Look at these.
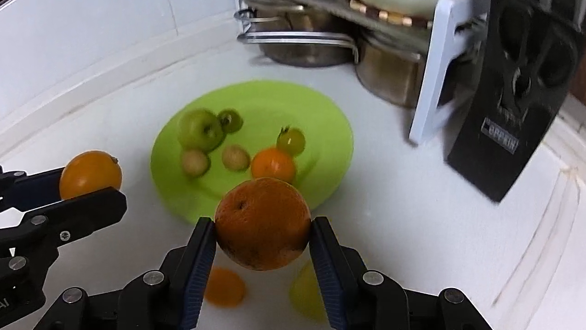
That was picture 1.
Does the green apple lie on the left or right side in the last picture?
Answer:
left
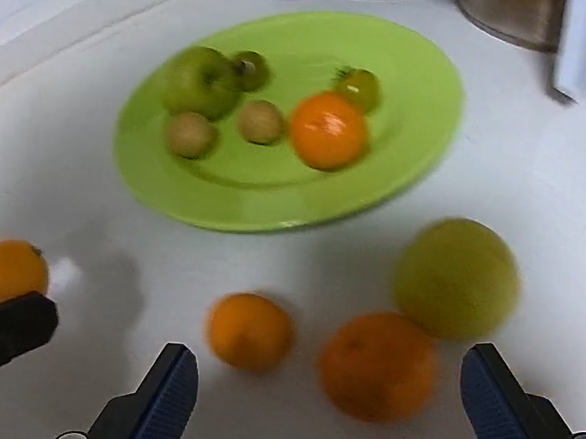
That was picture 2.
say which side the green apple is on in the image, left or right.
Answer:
left
